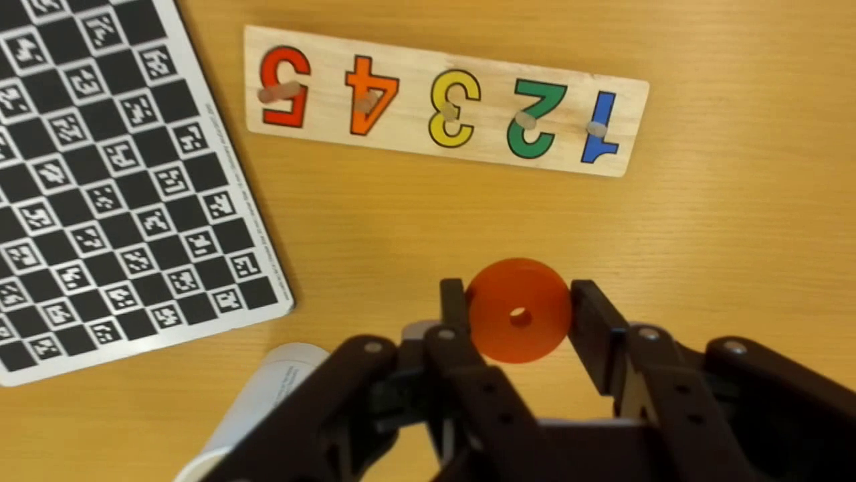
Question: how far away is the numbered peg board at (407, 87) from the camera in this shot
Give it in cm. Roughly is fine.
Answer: 26 cm

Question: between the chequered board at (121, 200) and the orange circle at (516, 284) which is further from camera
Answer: the chequered board

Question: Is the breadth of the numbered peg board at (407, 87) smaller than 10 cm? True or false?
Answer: true

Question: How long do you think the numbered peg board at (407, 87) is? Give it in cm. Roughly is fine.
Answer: 21 cm

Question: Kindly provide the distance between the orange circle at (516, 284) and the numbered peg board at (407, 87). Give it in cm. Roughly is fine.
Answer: 15 cm

